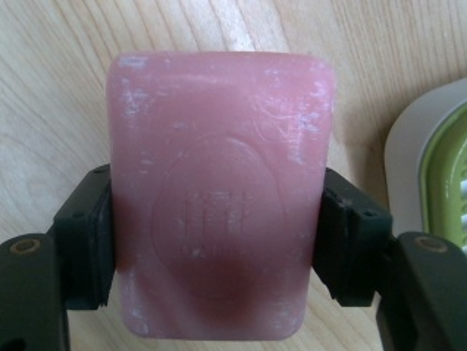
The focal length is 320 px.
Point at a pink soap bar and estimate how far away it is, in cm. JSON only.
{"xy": [219, 115], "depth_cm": 6.7}
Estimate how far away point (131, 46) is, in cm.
11.2
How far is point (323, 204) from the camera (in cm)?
8.0
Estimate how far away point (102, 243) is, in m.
0.073
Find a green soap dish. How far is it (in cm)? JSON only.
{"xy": [444, 138], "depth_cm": 10.0}
